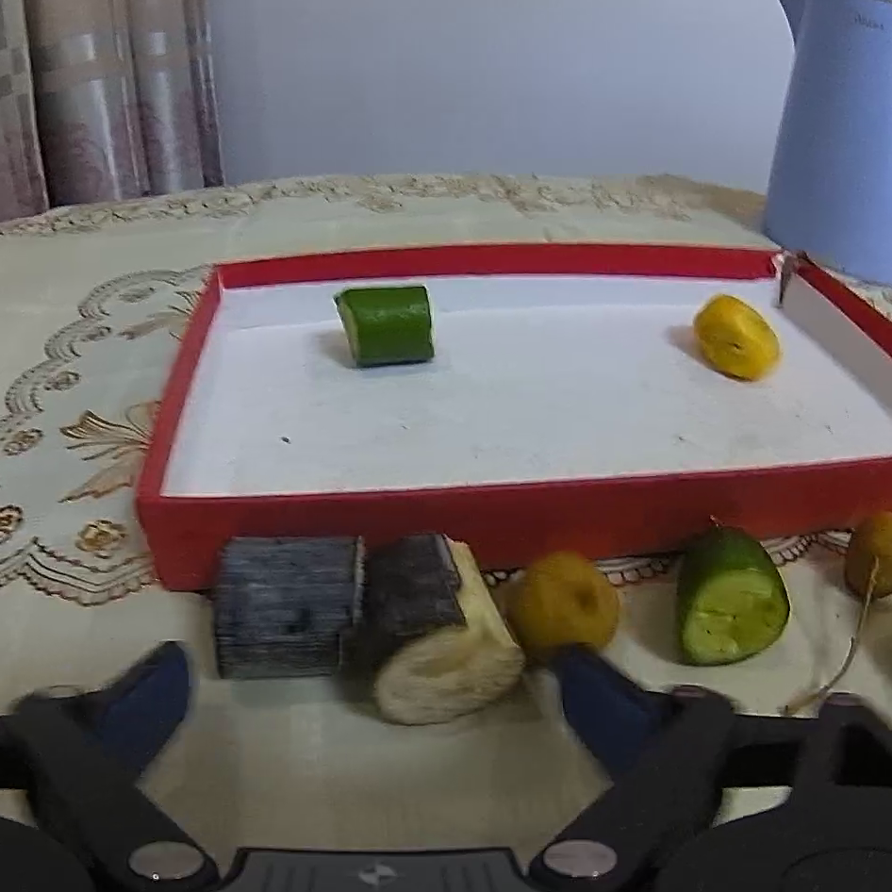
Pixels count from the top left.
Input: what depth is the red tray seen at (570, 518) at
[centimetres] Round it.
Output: about 19 cm
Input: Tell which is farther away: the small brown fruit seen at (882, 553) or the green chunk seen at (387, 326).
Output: the green chunk
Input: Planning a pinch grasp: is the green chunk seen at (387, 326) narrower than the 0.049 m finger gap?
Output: yes
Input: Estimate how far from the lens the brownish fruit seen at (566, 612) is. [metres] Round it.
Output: about 0.16 m
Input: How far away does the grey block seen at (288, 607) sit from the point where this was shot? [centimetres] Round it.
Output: about 16 cm
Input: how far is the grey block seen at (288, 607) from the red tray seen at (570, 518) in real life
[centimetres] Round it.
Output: about 8 cm
